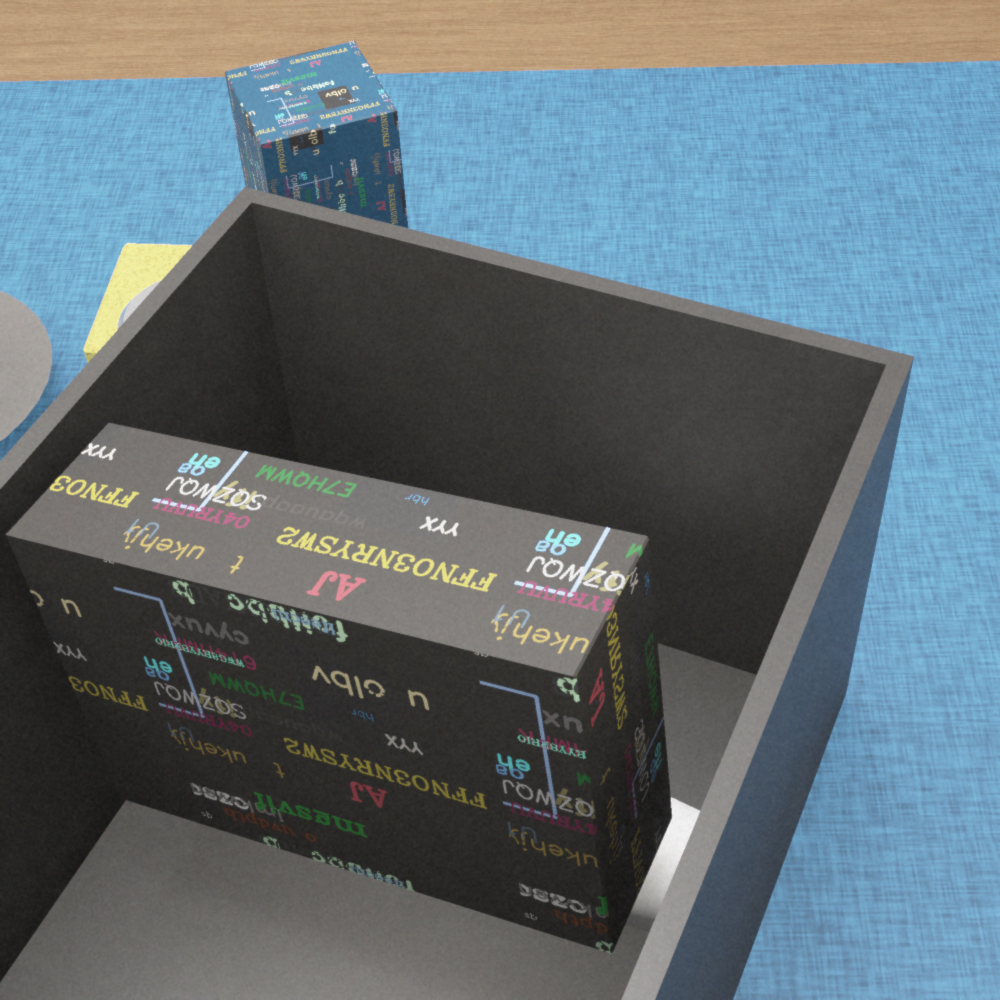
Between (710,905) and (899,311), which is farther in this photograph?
(899,311)

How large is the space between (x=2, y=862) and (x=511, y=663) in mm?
284

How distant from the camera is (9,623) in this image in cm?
63.6

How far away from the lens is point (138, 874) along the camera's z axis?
0.740 metres

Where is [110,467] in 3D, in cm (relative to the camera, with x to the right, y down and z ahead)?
(-14.6, -1.2, 61.4)

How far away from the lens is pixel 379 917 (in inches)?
28.40

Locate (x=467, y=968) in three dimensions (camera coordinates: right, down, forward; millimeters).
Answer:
(-14, 201, 703)

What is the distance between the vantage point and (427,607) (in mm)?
538

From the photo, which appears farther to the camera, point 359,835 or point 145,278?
point 145,278

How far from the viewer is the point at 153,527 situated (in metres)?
0.585

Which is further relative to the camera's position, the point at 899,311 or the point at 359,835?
the point at 899,311

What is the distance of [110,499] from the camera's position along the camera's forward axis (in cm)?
60.0

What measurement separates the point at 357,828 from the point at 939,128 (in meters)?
0.709

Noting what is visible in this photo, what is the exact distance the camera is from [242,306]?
0.738 m

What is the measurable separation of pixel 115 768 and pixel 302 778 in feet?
0.337

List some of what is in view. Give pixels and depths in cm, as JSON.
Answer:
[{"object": "box", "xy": [364, 672], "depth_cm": 55.4}]

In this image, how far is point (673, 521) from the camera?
750 mm

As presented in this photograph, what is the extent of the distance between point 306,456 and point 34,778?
224mm
